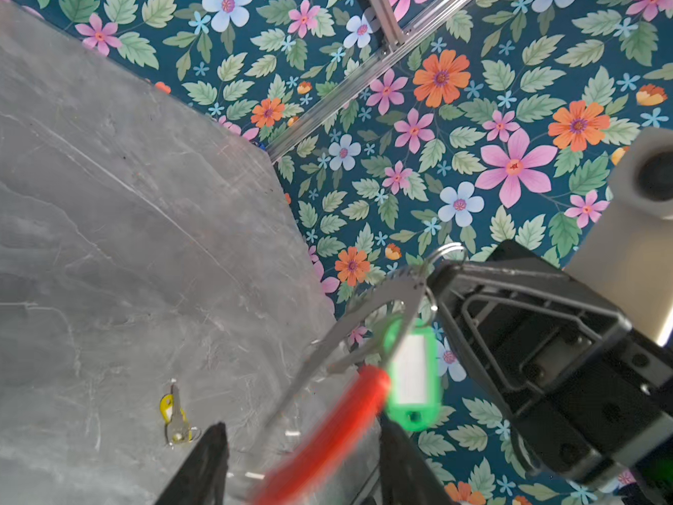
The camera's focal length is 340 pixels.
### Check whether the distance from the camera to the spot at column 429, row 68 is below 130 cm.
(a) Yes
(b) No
(a)

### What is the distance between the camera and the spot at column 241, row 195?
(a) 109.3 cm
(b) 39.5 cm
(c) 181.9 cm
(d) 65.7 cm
(d)

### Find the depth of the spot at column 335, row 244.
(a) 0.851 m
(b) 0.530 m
(a)

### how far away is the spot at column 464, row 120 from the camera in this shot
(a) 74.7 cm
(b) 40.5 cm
(a)

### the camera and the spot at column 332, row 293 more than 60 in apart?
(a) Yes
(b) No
(b)

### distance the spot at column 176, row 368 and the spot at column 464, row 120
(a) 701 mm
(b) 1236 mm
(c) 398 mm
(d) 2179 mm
(a)

